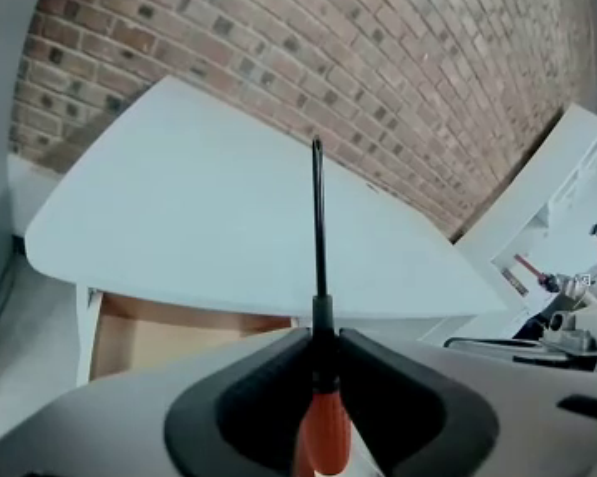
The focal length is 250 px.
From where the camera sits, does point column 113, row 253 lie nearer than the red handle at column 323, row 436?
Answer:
No
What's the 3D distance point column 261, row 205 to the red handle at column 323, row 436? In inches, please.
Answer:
11.3 inches
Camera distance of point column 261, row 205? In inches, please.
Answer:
13.9 inches
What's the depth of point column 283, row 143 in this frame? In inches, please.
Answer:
25.8 inches
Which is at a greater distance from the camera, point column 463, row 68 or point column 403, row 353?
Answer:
Point column 463, row 68
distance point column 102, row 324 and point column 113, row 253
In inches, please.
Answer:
9.8 inches
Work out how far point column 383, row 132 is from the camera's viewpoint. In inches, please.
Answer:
32.9 inches
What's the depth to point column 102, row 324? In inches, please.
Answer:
12.8 inches
